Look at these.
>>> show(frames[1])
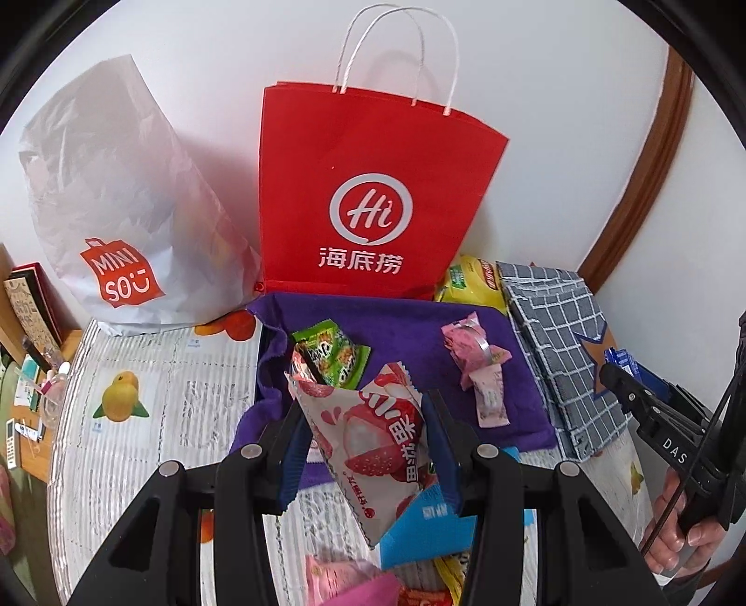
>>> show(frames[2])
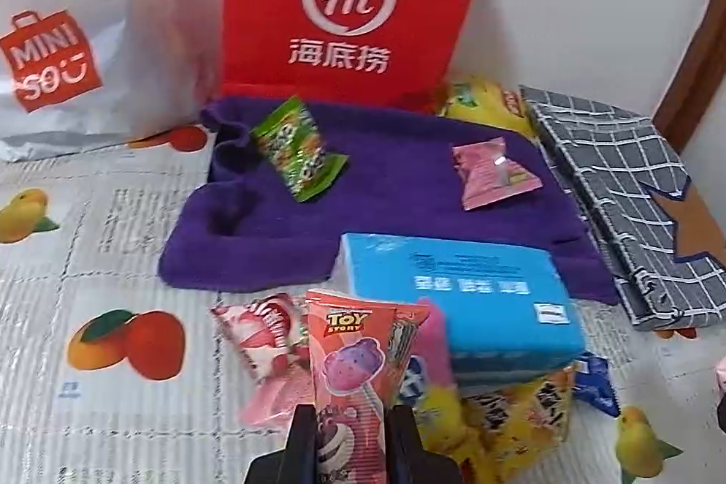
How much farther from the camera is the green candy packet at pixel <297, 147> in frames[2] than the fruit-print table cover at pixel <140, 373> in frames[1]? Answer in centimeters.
10.0 cm

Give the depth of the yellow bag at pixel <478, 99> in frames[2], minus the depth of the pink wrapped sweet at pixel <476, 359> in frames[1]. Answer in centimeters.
14.8 cm

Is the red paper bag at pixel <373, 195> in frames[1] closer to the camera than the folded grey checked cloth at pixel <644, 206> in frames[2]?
yes

